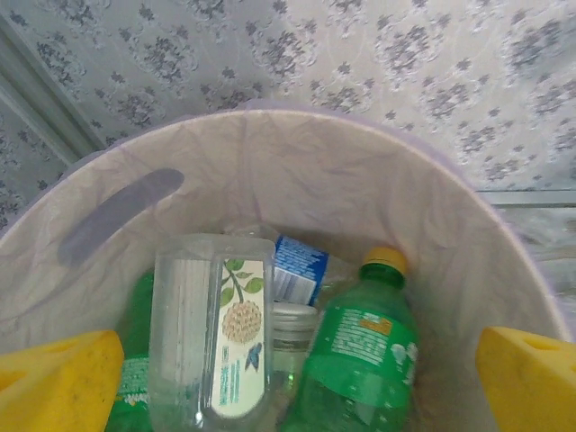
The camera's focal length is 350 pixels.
the on-screen vertical direction for getting the pale pink bin at pixel (315, 171) to the yellow cap at pixel (385, 258) is down
Looking at the image, the blue-labelled bottle at pixel (299, 268) is positioned relative to the pale pink bin at pixel (315, 171) in this vertical direction: down.
The sideways direction that takes the gripper away from the pale pink bin at pixel (315, 171) is left.
For horizontal centring in the image, the yellow cap at pixel (385, 258) has to move to the left.
